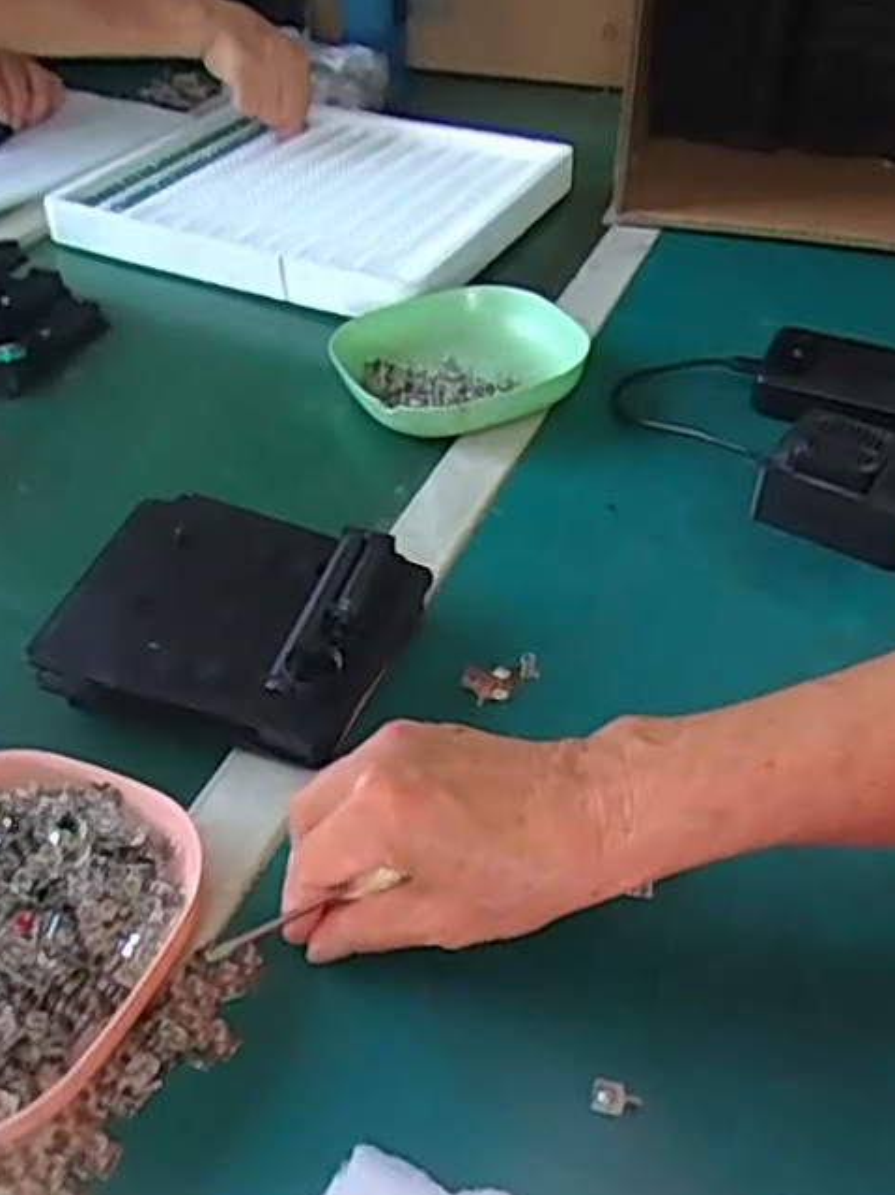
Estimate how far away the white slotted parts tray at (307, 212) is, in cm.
89.6
